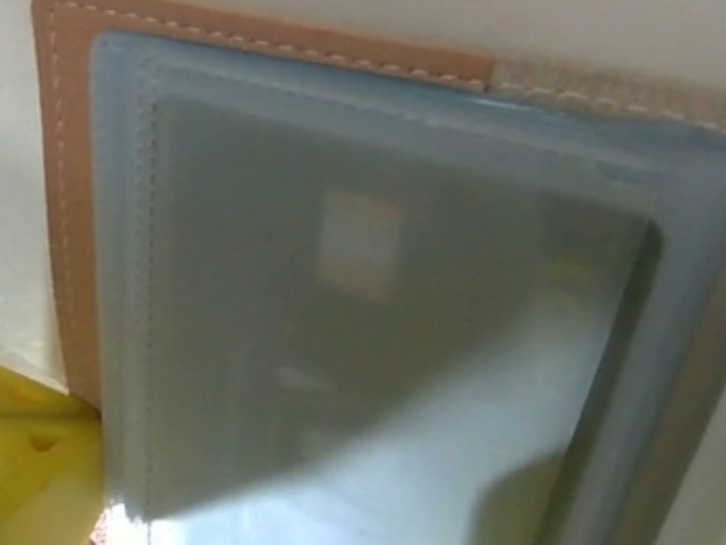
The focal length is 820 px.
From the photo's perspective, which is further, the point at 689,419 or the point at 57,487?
the point at 57,487

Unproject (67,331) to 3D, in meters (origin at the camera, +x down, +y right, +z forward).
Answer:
(0.009, -0.047, 0.124)

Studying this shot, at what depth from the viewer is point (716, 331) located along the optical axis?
0.082 metres

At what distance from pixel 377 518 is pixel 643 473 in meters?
0.030

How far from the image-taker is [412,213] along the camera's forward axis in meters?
0.081

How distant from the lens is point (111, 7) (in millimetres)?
101

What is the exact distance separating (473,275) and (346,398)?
22mm

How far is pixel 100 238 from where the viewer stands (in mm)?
106

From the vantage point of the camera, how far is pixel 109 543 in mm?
130

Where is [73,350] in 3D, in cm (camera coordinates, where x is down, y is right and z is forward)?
(1.2, -4.6, 12.4)

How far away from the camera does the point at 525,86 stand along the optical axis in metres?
0.085

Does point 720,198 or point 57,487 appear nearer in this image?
point 720,198

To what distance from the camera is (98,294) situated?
0.366ft

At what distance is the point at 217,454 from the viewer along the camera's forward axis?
106 millimetres

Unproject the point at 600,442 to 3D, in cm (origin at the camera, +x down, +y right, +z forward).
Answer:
(1.6, 2.2, 8.2)

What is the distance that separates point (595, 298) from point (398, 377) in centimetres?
2.2

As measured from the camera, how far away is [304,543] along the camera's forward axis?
0.104 meters

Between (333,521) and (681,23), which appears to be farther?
(333,521)

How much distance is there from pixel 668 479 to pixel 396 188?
0.041m

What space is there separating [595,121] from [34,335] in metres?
0.098
